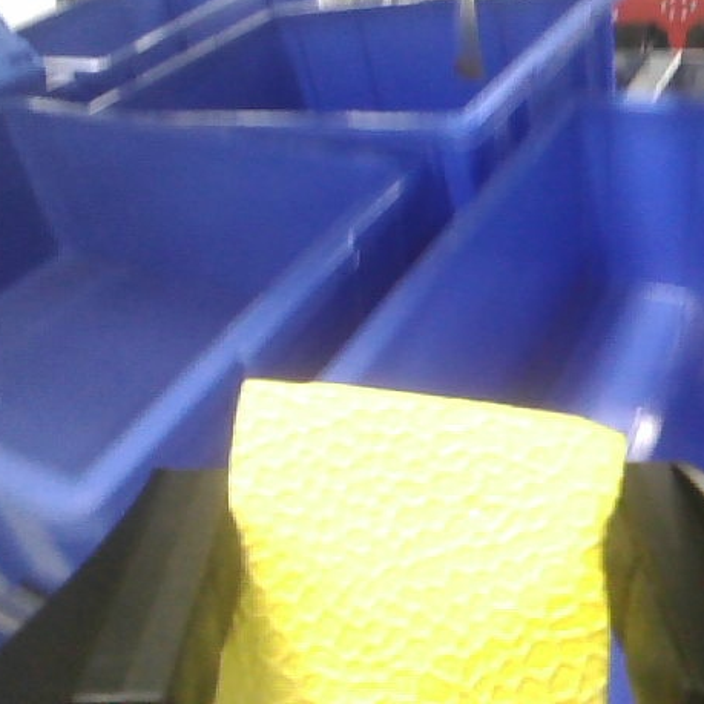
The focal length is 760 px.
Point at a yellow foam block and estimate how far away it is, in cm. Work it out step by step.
Location: (421, 559)
Opposite edges: (215, 540), (605, 569)
Size in the image = sqrt((605 - 215)^2 + (569 - 540)^2) = 391 px
Actual size: about 5.5 cm
Distance = focal length * actual size / size in the image = 760 * 5.5 / 391 = 10.7 cm
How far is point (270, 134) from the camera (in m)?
0.625
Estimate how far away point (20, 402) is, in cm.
65.6
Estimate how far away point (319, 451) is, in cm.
11.4
